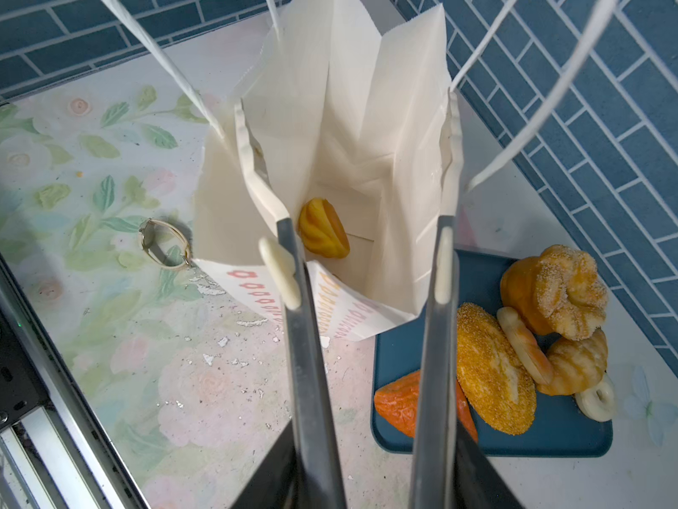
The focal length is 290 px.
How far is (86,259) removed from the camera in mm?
393

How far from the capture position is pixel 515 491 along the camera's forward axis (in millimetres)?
366

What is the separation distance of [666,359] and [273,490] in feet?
2.448

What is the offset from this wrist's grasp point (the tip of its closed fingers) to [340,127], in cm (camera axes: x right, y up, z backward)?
(-0.5, 17.0, -19.4)

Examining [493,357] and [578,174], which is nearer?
[493,357]

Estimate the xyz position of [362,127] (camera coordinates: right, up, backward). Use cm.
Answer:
(2.4, 11.5, -28.1)

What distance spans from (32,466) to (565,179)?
812mm

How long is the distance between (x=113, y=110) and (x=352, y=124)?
14.92 inches

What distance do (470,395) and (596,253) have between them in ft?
1.216

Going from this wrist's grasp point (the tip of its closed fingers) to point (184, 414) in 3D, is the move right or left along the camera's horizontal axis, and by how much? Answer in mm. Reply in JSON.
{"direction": "left", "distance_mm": 191}

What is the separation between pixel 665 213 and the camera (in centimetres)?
37.1

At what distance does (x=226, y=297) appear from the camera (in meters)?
0.397

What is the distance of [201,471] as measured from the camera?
34.2 cm

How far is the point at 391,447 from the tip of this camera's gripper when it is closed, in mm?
330

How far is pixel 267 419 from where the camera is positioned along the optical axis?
0.362 meters

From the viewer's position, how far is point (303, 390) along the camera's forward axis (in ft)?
0.237

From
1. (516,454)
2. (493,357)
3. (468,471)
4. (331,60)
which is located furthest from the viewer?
(516,454)

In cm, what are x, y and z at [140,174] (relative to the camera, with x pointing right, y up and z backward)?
(-26.9, 10.2, -42.9)

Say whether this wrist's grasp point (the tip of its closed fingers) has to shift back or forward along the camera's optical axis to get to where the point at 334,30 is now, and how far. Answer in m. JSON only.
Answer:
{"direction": "forward", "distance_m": 0.139}

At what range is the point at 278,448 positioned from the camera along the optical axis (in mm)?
76

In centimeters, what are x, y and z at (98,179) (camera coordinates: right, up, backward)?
(-31.5, 9.2, -42.2)

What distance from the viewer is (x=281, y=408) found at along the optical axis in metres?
0.367

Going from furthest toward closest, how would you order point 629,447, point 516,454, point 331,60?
1. point 629,447
2. point 516,454
3. point 331,60

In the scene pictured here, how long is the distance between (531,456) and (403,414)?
21.9 centimetres

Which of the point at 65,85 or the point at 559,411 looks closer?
the point at 559,411

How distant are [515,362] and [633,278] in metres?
0.313

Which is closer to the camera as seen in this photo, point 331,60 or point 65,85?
point 331,60
